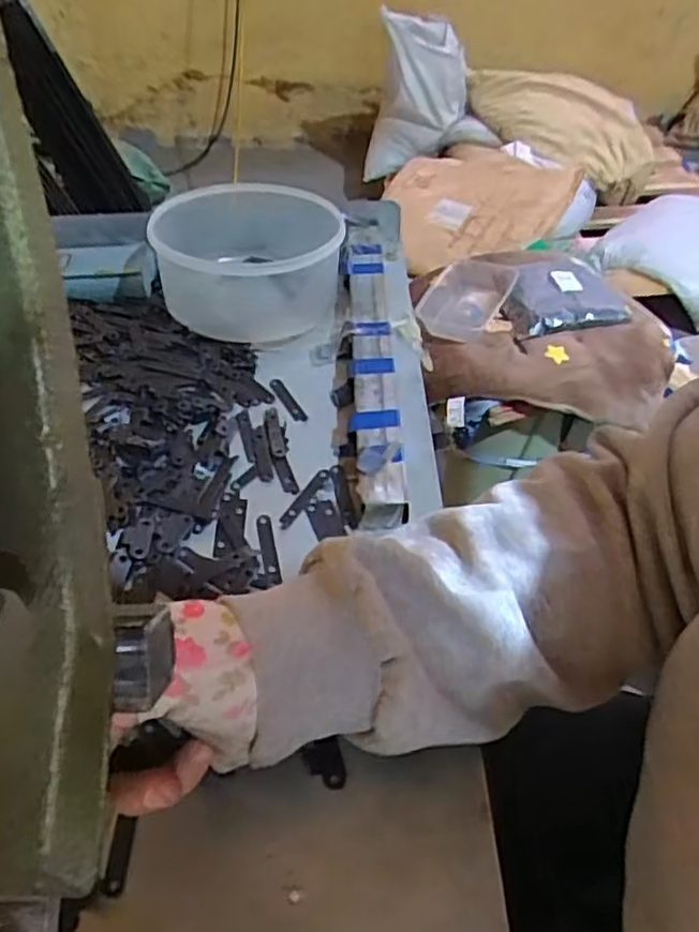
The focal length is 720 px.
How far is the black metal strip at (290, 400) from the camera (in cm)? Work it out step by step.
Opposite edges: (272, 380), (304, 422)
True size ~ 3.8 cm
Size in pixels = sqrt((304 - 272)**2 + (422 - 380)**2) = 53 px
Depth = focal length * true size / size in pixels = 720 * 3.8 / 53 = 51.6 cm
